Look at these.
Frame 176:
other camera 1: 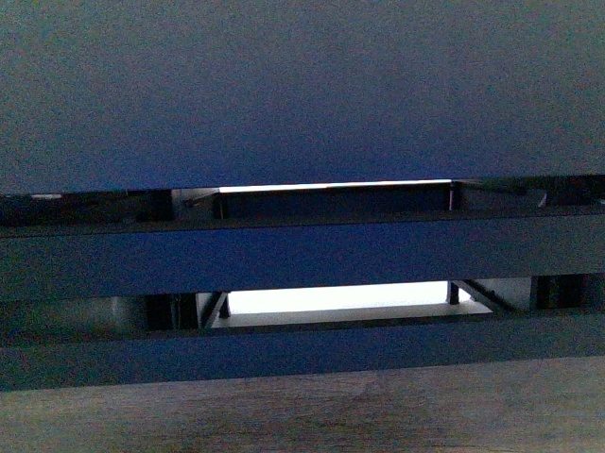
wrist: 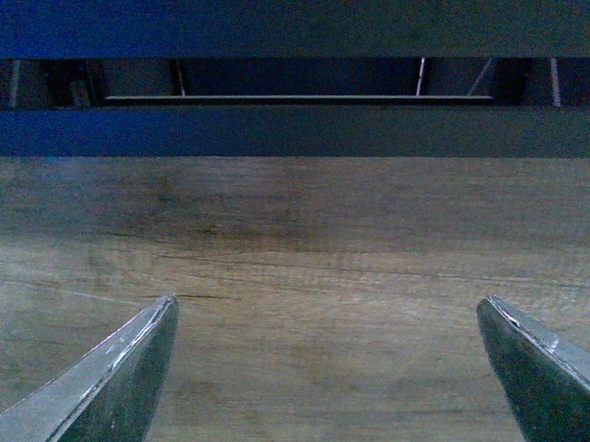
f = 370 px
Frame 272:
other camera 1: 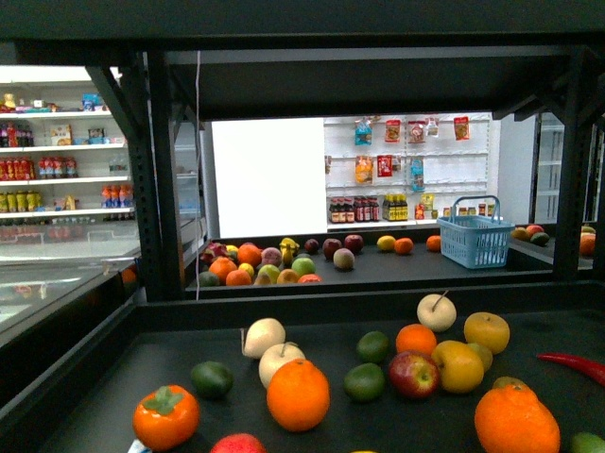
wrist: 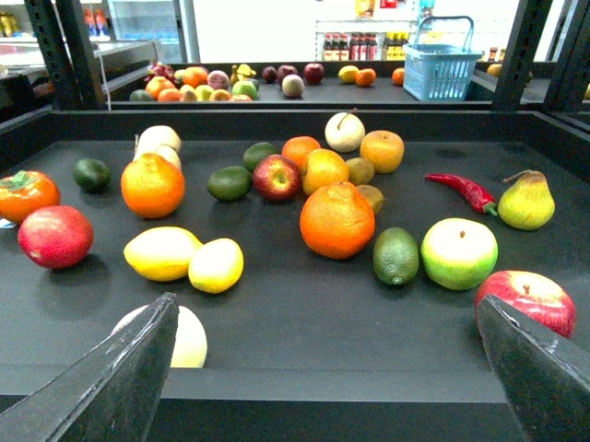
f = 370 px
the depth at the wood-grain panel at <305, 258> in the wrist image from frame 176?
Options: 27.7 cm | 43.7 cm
27.7 cm
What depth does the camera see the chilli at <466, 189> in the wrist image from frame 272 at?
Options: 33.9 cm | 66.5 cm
66.5 cm
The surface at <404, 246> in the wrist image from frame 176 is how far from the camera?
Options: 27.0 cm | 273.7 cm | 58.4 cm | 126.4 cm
27.0 cm
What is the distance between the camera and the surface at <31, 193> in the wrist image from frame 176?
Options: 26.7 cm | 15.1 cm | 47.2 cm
26.7 cm
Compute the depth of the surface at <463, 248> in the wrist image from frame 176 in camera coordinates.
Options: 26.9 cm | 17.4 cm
26.9 cm
